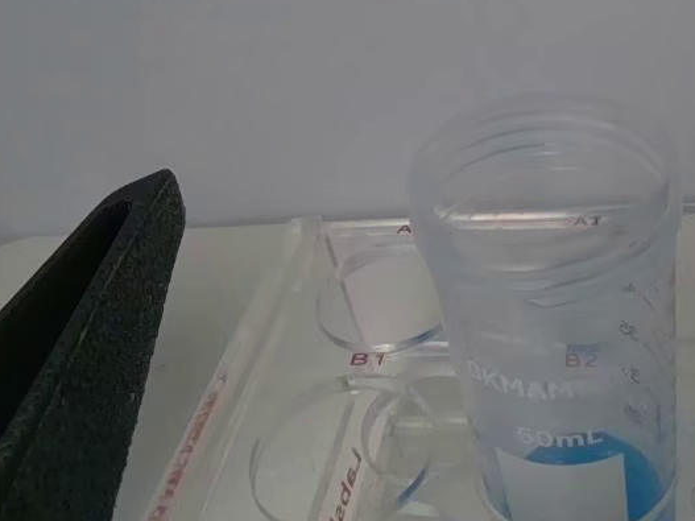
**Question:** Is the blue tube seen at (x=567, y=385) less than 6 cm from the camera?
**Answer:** no

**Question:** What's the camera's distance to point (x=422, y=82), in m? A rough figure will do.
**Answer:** 0.27 m

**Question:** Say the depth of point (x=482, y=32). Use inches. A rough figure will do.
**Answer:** 10 in

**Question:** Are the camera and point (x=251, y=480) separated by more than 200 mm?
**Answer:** yes

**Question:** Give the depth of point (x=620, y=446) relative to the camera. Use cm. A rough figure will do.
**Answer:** 10 cm

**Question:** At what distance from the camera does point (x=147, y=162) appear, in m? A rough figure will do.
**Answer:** 0.32 m

